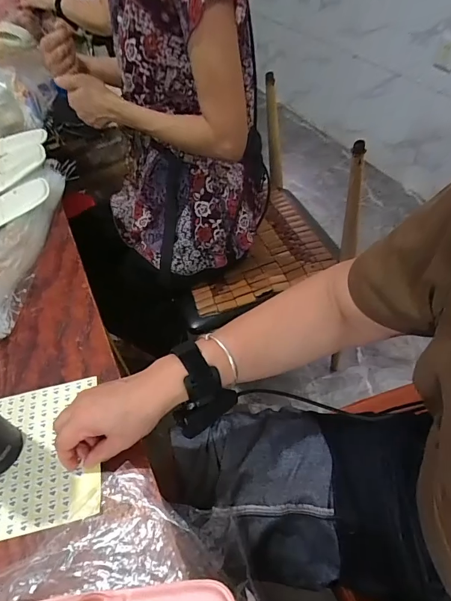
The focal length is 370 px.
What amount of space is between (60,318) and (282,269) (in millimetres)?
515

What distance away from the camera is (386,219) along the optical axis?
1.778 m

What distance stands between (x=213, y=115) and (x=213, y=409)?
49.9 centimetres

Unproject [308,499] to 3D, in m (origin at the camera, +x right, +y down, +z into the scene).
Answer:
(0.099, 0.238, 0.414)

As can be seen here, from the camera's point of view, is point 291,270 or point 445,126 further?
point 445,126

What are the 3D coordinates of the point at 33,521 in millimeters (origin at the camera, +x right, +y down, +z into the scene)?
(-193, 225, 342)

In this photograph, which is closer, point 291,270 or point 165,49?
point 165,49

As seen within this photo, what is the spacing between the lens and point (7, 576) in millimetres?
304

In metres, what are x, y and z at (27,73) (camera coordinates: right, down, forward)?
(-0.693, -0.767, 1.425)

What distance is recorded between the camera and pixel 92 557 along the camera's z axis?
31.1 centimetres

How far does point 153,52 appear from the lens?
67.1cm

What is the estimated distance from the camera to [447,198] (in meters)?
0.274

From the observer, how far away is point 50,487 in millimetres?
364

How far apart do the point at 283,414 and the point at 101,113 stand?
62.2 centimetres

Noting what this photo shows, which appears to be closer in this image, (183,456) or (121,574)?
(121,574)

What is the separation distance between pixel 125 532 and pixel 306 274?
2.208 feet

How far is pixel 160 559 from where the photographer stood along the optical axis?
311mm

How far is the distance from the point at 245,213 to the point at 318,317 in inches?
18.45

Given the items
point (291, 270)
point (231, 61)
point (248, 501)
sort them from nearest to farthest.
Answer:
point (248, 501) → point (231, 61) → point (291, 270)

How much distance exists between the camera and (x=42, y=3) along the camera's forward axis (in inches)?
56.96

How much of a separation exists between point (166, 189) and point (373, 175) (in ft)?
4.719

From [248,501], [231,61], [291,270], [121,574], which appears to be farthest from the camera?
[291,270]

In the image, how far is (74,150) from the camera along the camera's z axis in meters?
1.083
